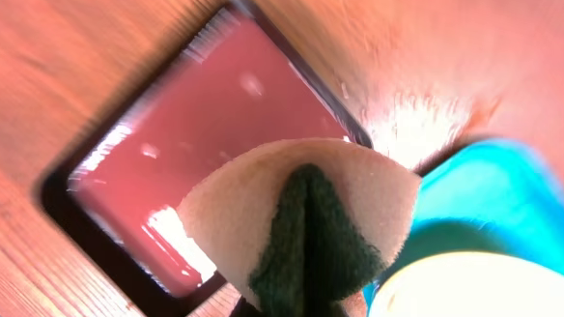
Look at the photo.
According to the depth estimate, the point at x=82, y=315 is 36 centimeters from the camera.
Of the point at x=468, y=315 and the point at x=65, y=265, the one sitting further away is the point at x=65, y=265.
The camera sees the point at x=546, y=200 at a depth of 28 centimeters.
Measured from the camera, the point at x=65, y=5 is 30 centimeters away.
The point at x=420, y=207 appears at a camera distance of 29 centimeters.
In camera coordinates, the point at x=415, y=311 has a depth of 28 centimeters.
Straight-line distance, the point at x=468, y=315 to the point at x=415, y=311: 5 centimeters.
